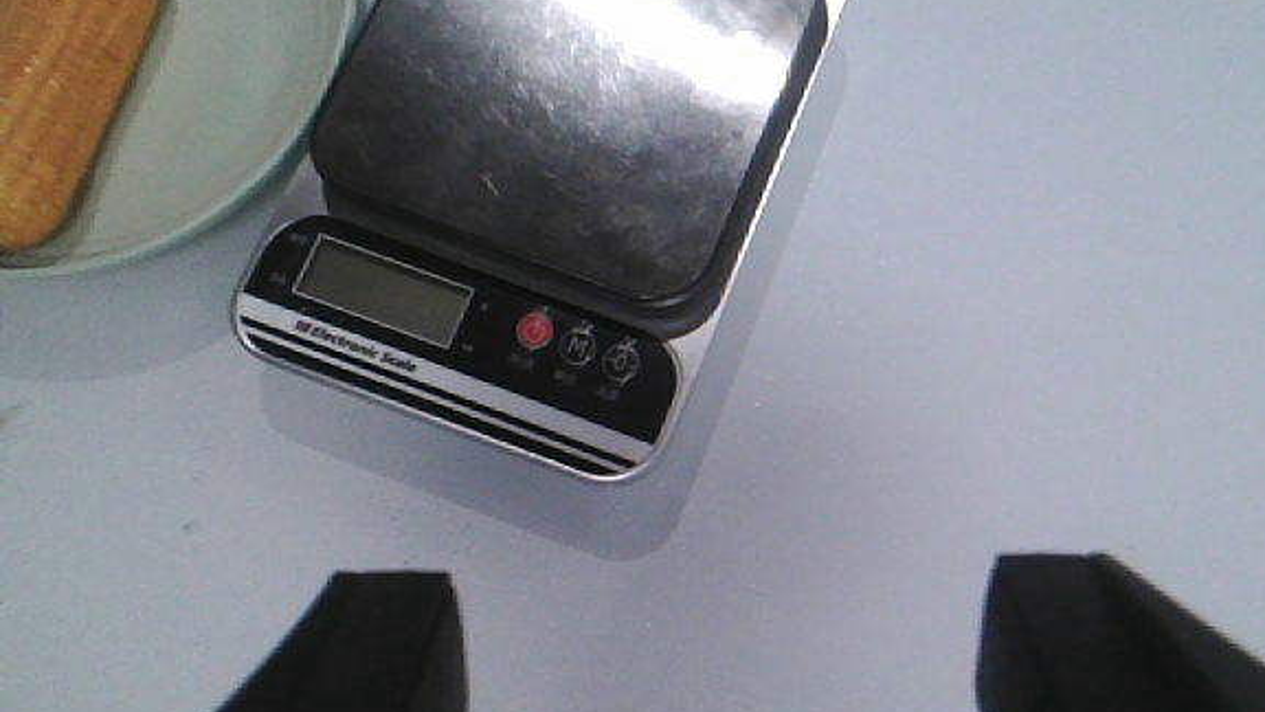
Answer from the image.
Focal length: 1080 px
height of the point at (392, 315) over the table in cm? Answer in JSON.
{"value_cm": 2.5}
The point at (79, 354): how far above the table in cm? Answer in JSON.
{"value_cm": 0.0}
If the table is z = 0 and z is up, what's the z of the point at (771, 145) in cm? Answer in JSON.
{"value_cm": 3.5}
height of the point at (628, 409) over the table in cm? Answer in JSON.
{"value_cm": 2.5}
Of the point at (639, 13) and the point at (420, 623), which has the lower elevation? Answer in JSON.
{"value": "point at (639, 13)"}
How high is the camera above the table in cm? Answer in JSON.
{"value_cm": 34.8}
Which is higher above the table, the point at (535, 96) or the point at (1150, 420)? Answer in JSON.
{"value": "point at (535, 96)"}
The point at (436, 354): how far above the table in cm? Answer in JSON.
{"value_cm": 2.4}
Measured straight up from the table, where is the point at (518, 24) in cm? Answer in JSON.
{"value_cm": 3.9}
